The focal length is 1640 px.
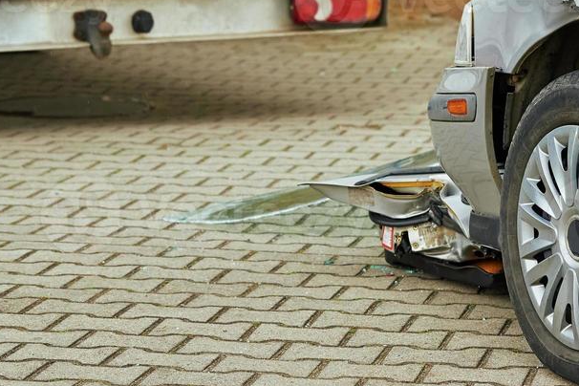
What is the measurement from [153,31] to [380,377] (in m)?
3.98

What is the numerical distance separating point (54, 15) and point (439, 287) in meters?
3.16

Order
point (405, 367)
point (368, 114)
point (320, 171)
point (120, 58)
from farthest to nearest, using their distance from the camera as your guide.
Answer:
1. point (120, 58)
2. point (368, 114)
3. point (320, 171)
4. point (405, 367)

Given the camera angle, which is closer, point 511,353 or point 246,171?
point 511,353

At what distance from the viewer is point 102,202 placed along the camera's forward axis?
23.4 feet

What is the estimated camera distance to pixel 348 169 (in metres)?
7.66

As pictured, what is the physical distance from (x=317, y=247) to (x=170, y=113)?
3276mm

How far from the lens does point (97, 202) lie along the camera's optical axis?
7144mm

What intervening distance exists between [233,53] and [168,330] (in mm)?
6677

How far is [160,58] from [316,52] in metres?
1.12

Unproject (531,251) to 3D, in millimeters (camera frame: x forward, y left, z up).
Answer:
(4614, -684, -166)

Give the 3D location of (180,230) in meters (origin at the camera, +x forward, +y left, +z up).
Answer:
(6.59, 0.43, -0.15)

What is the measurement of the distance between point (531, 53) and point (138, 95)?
5438 mm

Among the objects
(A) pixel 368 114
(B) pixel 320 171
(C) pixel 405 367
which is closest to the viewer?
(C) pixel 405 367

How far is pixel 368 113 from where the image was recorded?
931cm

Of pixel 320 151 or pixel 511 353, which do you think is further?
pixel 320 151

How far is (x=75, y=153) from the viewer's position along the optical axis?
825cm

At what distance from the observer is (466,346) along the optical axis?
16.3 ft

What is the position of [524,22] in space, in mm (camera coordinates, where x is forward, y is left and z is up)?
(4788, -685, 499)

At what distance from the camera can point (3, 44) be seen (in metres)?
7.99

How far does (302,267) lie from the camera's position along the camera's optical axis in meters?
5.99

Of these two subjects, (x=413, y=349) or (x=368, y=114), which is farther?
(x=368, y=114)

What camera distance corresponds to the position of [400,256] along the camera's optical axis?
19.0ft
